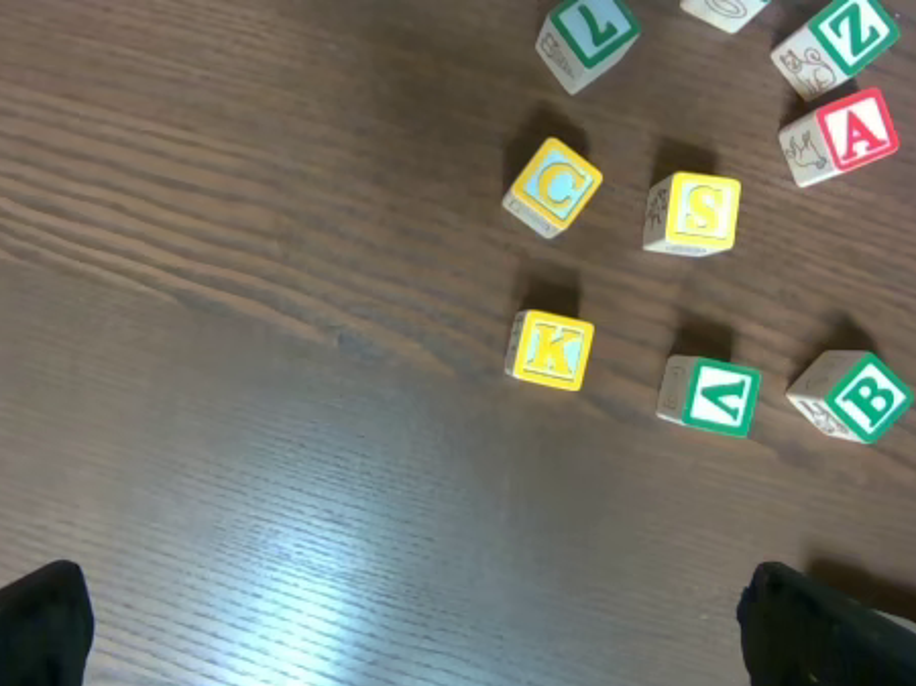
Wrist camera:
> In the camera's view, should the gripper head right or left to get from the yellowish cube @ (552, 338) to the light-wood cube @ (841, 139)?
right
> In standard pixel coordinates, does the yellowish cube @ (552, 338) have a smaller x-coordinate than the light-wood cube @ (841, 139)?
yes
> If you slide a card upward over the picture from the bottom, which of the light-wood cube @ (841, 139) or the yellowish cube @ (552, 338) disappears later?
the light-wood cube
